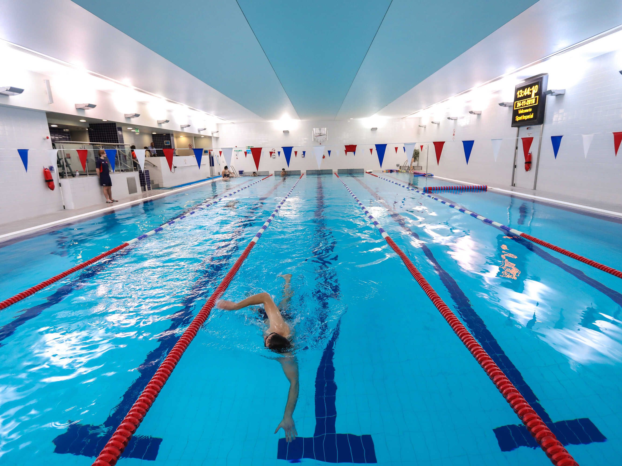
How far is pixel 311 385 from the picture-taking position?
2280 mm

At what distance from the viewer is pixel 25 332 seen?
308 centimetres

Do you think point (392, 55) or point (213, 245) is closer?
point (213, 245)

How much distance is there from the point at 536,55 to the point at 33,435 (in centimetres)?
1005

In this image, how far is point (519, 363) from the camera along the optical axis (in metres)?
2.35

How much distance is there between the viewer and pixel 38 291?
3.87 meters

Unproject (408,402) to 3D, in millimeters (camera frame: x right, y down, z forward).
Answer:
(619, 1072, 2056)

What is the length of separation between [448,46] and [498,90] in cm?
616

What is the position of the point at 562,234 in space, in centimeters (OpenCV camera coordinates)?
(411, 3, 522)

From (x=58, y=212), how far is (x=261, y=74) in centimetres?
622

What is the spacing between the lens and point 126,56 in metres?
6.79

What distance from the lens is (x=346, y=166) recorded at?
2069 centimetres

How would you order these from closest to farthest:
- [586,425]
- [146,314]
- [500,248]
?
[586,425] → [146,314] → [500,248]

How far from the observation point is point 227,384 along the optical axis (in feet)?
7.60

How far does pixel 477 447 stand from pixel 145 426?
1.88m

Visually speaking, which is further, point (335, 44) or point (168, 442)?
point (335, 44)

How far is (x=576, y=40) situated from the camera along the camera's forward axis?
6276mm

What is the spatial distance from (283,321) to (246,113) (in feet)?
48.1

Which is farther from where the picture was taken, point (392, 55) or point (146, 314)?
point (392, 55)

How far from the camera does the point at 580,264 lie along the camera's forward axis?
160 inches

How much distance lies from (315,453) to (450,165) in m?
16.3

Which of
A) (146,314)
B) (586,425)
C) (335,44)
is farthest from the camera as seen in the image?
(335,44)

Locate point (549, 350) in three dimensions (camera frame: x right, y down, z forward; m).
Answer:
(1.82, 0.90, 2.45)
